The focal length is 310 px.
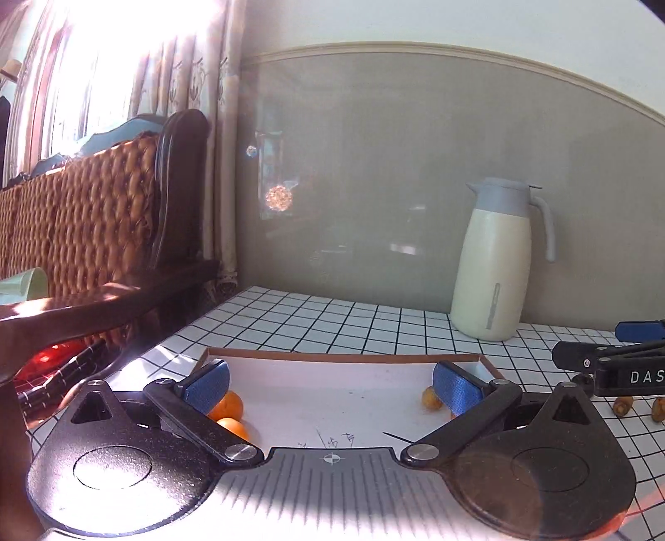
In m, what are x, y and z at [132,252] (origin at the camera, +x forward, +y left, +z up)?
(0.521, 0.395, 0.069)

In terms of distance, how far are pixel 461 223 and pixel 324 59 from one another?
0.46 meters

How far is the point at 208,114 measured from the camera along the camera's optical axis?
0.58 metres

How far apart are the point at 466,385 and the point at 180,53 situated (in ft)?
2.79

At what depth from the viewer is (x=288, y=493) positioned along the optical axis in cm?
4.9

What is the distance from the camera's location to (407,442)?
0.873 feet

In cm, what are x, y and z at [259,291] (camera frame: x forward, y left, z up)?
(66.4, 15.8, -0.8)

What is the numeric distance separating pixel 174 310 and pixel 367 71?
62.5cm

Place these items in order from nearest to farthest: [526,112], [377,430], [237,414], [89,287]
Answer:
[237,414] → [377,430] → [526,112] → [89,287]

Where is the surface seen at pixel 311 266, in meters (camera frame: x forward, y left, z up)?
(0.677, 0.045, 0.047)

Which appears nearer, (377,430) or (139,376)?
(377,430)

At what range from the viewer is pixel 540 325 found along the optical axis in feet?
1.78

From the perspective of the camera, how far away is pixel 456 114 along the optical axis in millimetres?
514

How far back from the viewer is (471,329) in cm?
48.7

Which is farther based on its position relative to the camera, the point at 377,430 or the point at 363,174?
the point at 363,174

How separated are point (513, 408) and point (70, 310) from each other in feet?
1.49

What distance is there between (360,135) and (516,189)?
1.063 feet

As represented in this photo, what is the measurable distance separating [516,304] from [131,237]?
0.73 meters

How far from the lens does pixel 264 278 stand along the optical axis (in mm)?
716

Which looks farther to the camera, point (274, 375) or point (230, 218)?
point (230, 218)

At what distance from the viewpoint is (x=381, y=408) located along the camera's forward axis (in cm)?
31.3

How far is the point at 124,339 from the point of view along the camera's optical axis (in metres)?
0.52

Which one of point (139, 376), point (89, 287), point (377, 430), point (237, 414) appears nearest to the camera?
point (237, 414)
